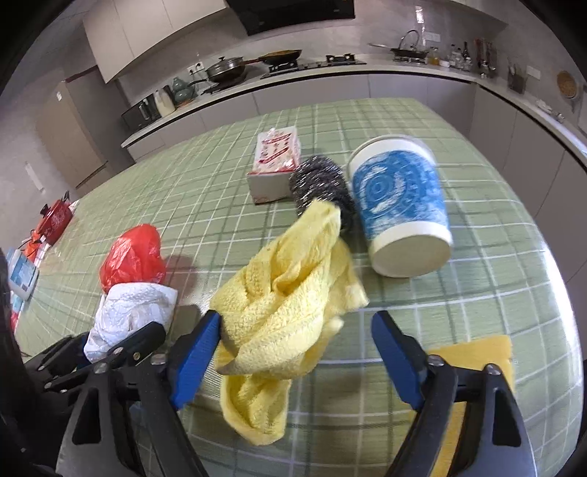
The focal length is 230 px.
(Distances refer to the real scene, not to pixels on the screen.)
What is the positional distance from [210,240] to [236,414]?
154 millimetres

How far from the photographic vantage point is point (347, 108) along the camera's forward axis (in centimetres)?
34.4

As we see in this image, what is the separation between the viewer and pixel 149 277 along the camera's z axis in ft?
0.522

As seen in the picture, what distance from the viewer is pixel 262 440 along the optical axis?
0.303 ft

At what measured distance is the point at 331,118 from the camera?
0.322m

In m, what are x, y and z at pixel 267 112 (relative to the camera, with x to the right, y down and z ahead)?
(-0.179, -0.945, 1.301)

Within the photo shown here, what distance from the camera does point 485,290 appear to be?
113 millimetres

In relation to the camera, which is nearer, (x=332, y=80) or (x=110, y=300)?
(x=110, y=300)

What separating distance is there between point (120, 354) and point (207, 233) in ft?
0.471

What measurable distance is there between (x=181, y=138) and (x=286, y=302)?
6.074ft

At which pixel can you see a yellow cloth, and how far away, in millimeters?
(286, 312), 95 millimeters

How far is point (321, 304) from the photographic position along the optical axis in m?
0.099

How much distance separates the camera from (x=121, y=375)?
0.061 metres

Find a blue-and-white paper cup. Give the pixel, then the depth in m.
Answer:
(400, 202), 0.109 m

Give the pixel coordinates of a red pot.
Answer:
(55, 220)

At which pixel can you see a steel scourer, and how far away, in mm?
(323, 184), 155 mm

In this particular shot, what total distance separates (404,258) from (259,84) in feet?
4.978

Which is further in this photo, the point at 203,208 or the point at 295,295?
the point at 203,208

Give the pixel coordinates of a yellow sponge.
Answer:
(481, 352)

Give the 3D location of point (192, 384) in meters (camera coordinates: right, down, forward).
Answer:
(-0.040, 0.052, 0.071)

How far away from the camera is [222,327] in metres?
0.105

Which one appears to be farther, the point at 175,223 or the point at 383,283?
the point at 175,223

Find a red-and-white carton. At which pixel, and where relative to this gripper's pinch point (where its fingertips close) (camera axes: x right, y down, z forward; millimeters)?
(275,161), offset (-19, -126, 80)
